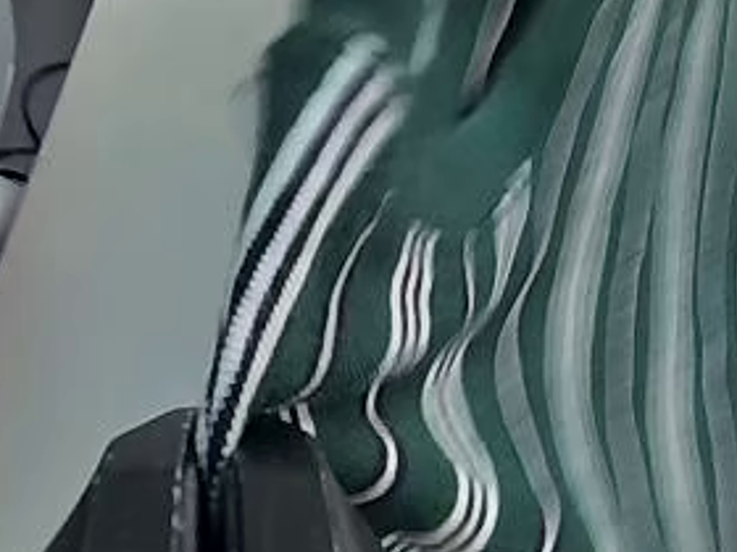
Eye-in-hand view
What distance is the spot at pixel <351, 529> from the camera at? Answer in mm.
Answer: Roughly 66mm from the viewpoint.
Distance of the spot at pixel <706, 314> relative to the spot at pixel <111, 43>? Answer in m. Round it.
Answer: About 0.20m, straight-line.
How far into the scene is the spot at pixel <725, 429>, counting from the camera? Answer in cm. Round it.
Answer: Estimated at 23cm.
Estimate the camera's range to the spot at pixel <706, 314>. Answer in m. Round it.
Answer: 0.25m from the camera.
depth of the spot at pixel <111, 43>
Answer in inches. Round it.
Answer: About 11in.
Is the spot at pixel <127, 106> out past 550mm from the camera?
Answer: nope
